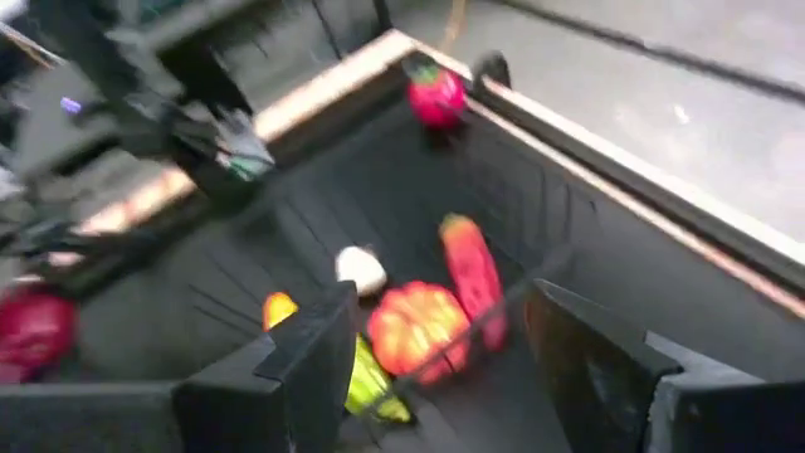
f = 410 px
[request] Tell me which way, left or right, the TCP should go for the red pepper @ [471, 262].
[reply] Right.
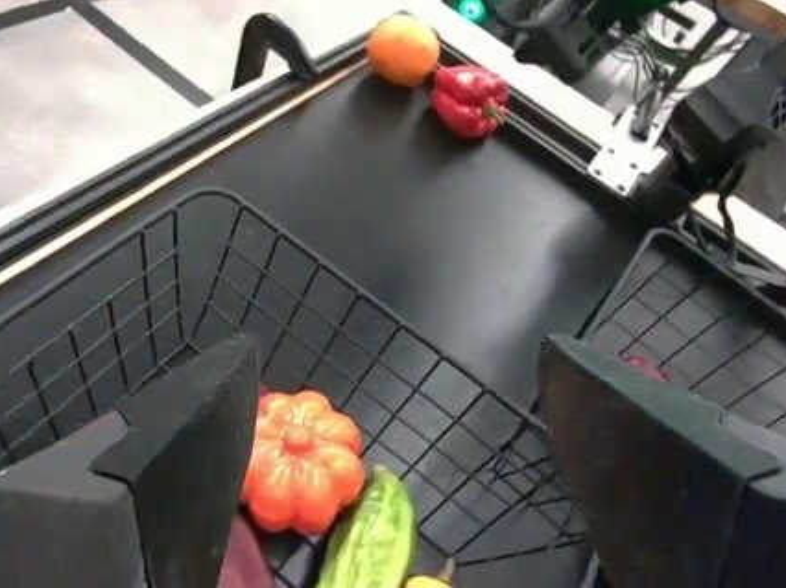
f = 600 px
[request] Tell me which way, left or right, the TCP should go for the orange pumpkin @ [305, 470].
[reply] Left.
